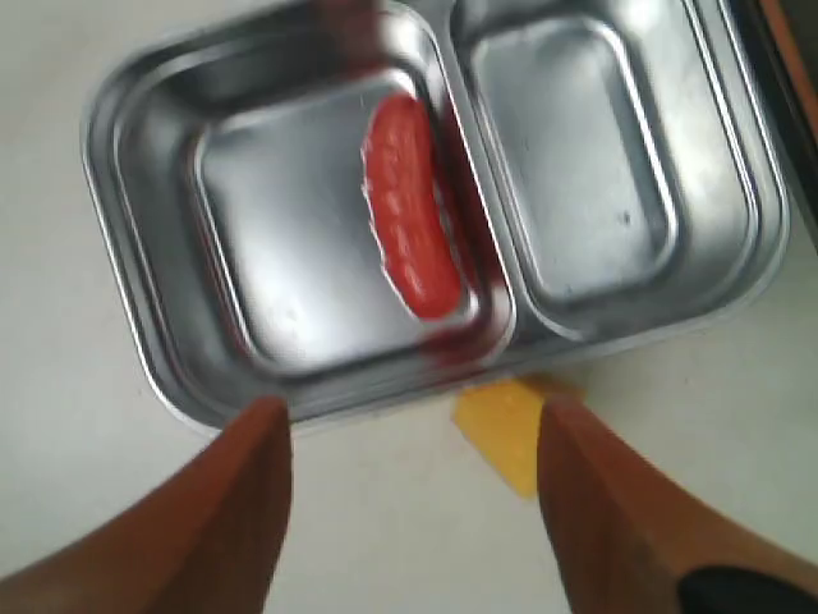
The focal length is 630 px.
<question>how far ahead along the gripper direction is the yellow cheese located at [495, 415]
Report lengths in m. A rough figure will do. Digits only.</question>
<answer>0.12</answer>
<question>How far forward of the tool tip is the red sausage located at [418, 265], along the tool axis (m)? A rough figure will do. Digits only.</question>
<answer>0.13</answer>
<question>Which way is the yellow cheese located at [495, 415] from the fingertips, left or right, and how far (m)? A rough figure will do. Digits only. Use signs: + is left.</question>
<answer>-0.03</answer>
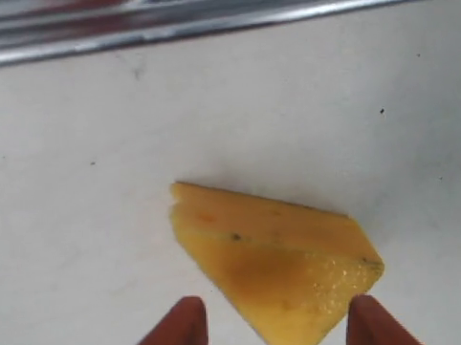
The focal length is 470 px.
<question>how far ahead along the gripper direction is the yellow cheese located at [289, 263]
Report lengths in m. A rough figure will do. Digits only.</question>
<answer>0.03</answer>
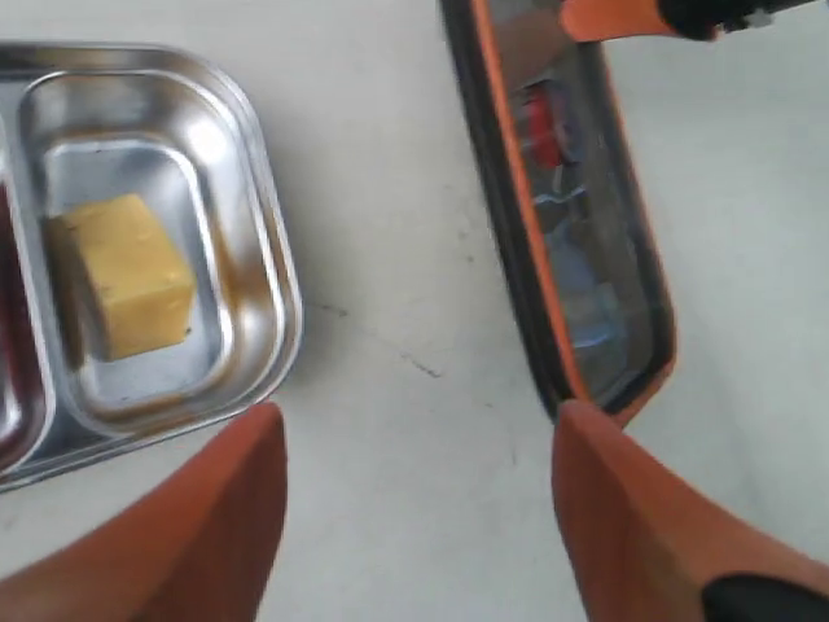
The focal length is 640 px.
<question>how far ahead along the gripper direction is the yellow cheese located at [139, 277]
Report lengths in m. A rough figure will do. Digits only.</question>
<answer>0.14</answer>
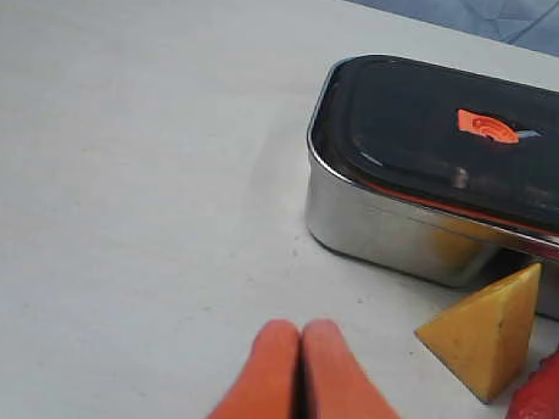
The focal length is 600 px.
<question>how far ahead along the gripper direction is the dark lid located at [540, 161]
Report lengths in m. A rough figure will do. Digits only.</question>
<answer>0.21</answer>
